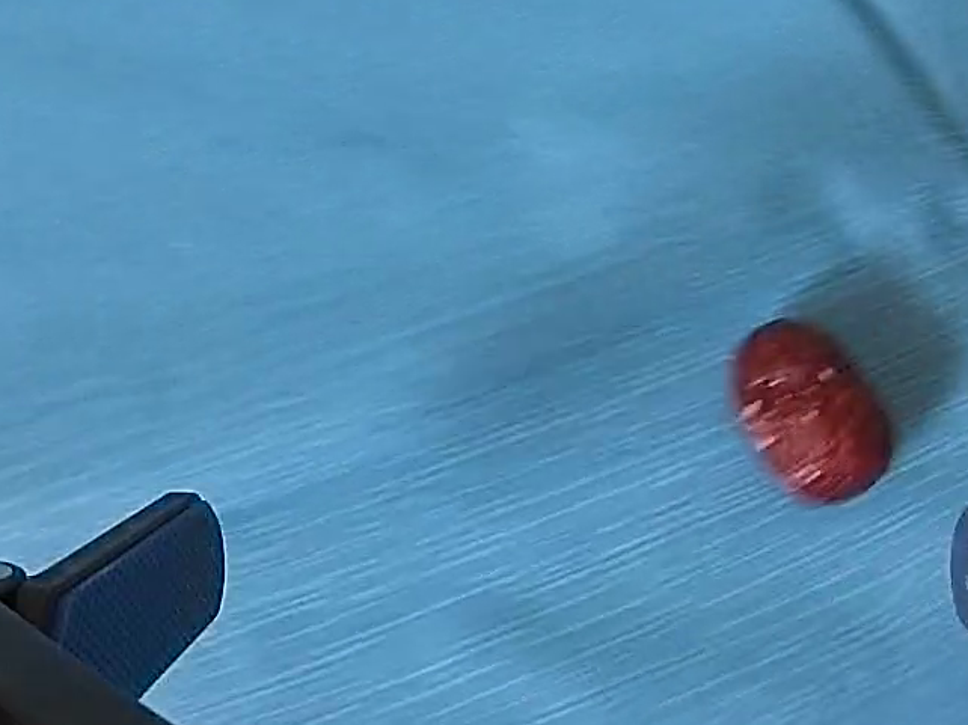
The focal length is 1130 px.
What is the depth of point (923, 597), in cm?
17.2
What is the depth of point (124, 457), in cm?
18.0
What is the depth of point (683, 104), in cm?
21.8
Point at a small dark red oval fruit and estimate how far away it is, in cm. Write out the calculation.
Pixel: (816, 422)
Edge pixels: (755, 332), (862, 492)
Apparent size = sqrt((862 - 755)^2 + (492 - 332)^2) = 192 px
Actual size: about 3.2 cm
Depth = focal length * actual size / apparent size = 1130 * 3.2 / 192 = 18.8 cm
